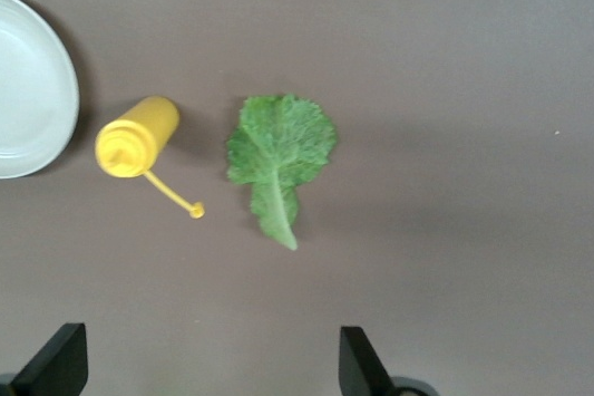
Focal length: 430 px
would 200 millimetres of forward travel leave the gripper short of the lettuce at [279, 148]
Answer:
yes
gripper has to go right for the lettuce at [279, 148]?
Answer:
yes
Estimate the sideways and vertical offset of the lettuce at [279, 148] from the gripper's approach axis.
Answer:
right: 50 millimetres, up: 57 millimetres
